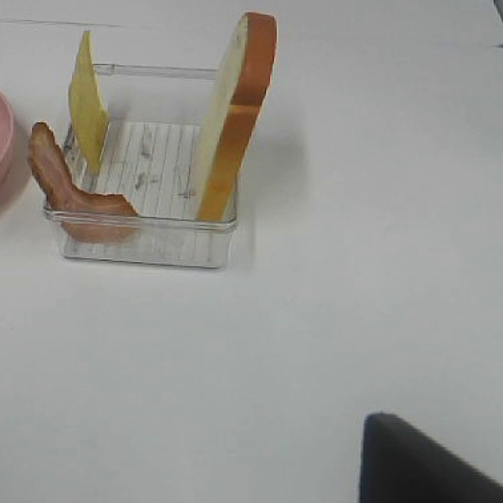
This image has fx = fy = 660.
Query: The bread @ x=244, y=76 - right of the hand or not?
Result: yep
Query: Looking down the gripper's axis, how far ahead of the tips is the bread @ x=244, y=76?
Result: 33.2 centimeters
